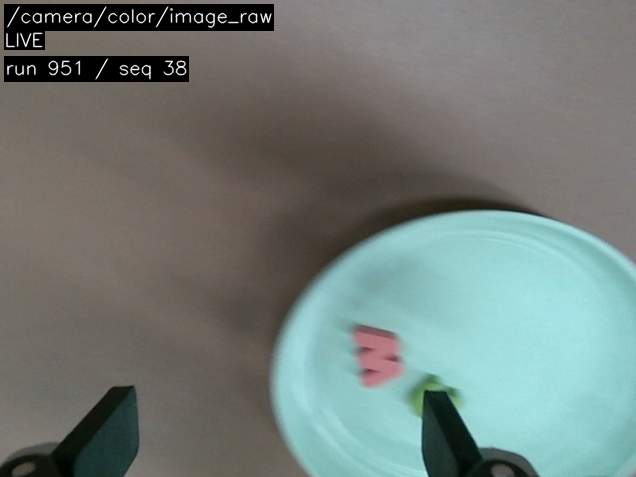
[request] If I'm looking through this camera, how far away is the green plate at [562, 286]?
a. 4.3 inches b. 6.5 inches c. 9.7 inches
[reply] c
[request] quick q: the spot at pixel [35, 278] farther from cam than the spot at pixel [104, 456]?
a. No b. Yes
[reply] b
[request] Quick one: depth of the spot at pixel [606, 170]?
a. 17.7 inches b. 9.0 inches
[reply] b
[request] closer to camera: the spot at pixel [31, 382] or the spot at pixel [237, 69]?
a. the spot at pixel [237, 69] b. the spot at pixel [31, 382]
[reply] a
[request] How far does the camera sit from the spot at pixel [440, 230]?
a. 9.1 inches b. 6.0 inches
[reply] a
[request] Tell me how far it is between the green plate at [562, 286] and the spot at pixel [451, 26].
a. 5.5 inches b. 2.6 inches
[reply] a
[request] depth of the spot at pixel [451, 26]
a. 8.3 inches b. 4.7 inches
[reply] a
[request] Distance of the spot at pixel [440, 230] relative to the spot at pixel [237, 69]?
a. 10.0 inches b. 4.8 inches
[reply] b
